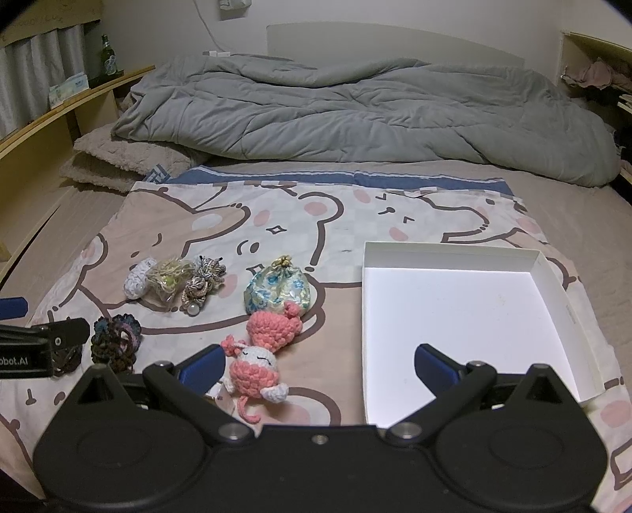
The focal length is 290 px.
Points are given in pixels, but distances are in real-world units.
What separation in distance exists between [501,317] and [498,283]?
2.81 inches

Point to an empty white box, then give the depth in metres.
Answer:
(466, 311), 0.389 metres

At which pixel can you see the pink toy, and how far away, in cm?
[262, 352], 31.1 cm

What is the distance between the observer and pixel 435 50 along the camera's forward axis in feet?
2.989

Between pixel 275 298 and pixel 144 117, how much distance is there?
68.3 cm

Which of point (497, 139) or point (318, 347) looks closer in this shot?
point (318, 347)

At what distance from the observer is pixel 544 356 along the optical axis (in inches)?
12.57

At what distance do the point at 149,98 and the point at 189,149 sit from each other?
0.212m

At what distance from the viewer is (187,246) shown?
51.8cm

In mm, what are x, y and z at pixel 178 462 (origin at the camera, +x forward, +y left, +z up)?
(42, 27, -36)

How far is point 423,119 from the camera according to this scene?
738mm

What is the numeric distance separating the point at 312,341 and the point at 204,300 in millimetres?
171

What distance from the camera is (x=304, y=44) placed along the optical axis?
3.152 feet

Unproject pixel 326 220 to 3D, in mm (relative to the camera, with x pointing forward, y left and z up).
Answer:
(548, -7, 100)

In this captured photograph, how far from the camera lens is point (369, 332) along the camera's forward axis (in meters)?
0.376

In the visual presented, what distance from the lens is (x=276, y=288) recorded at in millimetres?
404

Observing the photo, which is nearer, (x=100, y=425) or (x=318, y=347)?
(x=100, y=425)

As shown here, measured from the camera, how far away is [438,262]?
0.443 m
